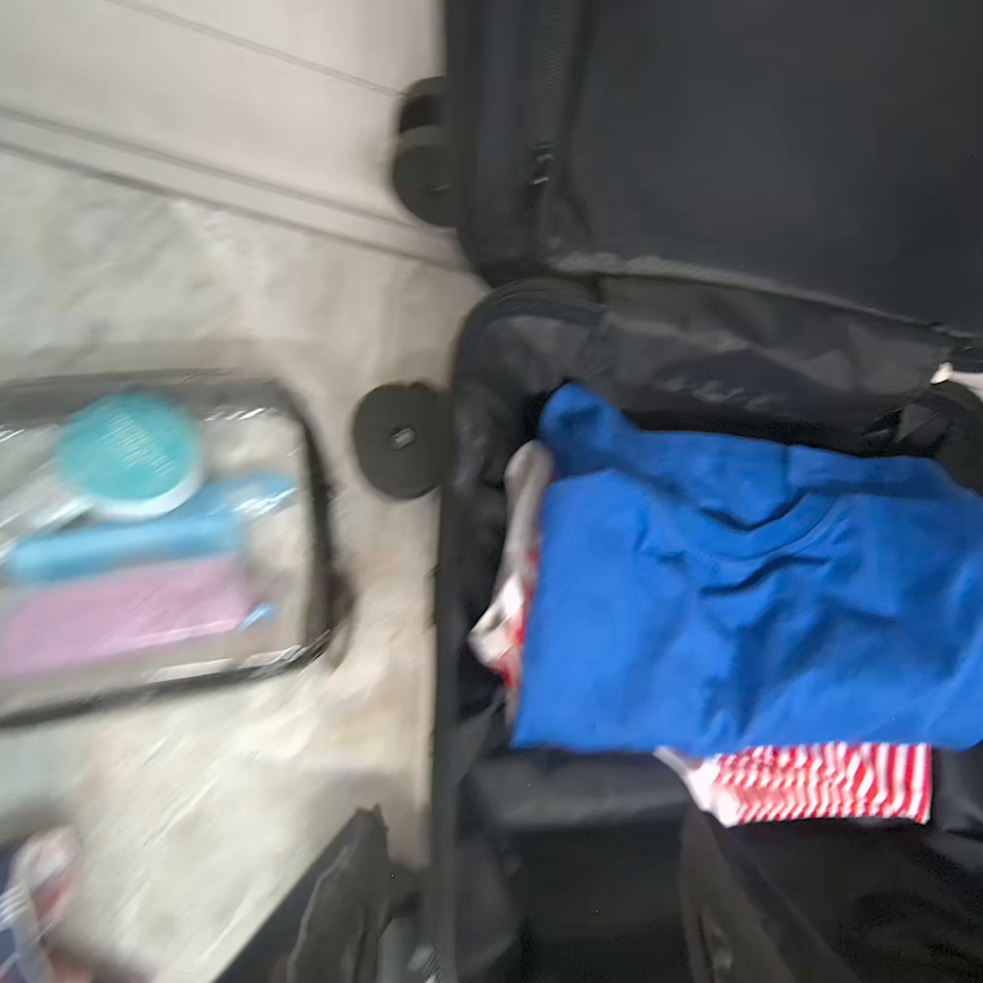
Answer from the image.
In the pointing direction, the distance still to close between the jaws and the blue garment at [762, 596] is 7.8 inches.
The arm's lateral step to align the jaws with the blue garment at [762, 596] is 5.2 inches right.
